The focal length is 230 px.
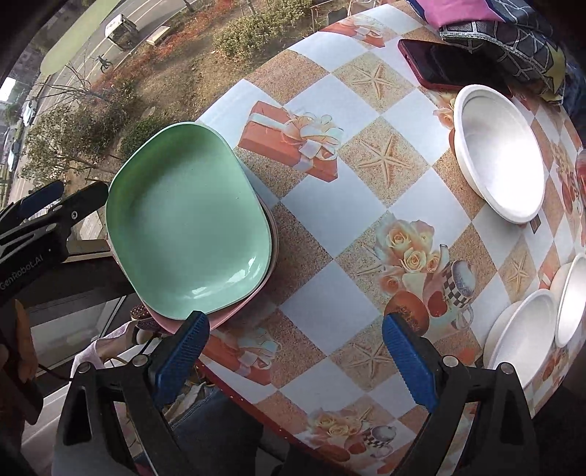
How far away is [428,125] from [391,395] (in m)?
0.28

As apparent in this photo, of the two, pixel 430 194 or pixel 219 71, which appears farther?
pixel 219 71

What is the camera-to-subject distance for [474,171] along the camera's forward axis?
0.12 m

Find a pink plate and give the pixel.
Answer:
(234, 311)

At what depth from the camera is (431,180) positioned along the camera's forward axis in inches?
6.78

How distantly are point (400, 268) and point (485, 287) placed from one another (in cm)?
10.8

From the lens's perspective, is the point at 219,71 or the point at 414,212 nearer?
the point at 414,212

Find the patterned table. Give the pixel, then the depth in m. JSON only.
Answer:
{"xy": [329, 219], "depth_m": 0.187}

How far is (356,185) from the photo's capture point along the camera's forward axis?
18.2cm

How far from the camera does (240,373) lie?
210 millimetres

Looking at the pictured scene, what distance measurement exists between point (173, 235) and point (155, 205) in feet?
0.10

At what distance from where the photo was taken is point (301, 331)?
0.20 metres

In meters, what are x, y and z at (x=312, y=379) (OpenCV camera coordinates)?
(0.019, 0.131, 0.201)

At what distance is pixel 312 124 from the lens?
181 mm

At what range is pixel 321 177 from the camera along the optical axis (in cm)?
18.5

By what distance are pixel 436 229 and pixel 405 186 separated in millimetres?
48

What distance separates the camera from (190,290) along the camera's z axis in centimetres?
17.1

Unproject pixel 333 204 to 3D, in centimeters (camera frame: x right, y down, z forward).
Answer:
(3.3, -3.8, 18.6)
